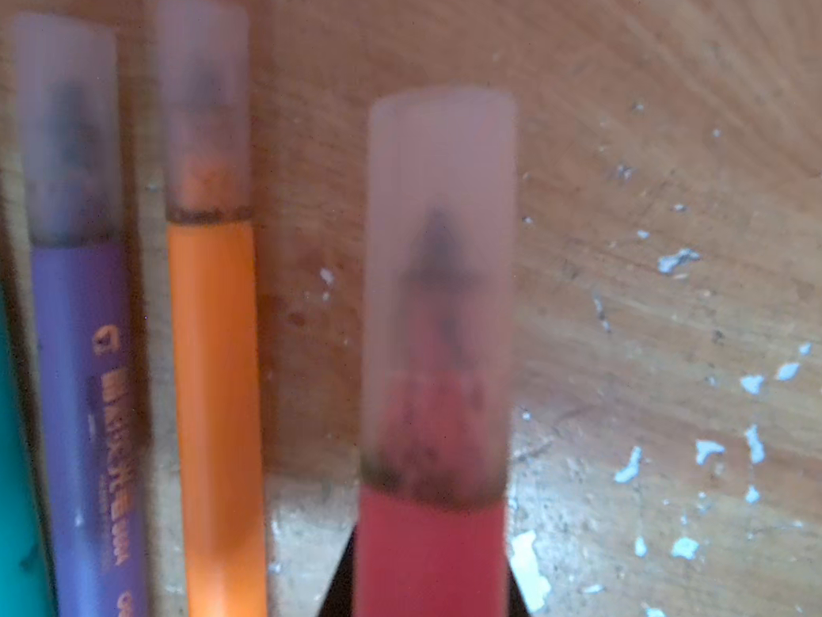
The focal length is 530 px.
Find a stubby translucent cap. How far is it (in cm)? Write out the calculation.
Position in the image: (194, 141)
Edge pixels: (160, 107), (247, 106)
Size in the image = √((247 − 160)² + (107 − 106)²) = 87 px
True size ≈ 1.5 cm
Distance = focal length × true size / size in the image = 530 × 1.5 / 87 = 9.1 cm
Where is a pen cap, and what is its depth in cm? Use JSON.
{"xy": [62, 49], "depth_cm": 8.9}
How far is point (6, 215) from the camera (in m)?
0.103
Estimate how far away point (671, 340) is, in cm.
11.6
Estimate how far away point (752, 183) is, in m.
0.112
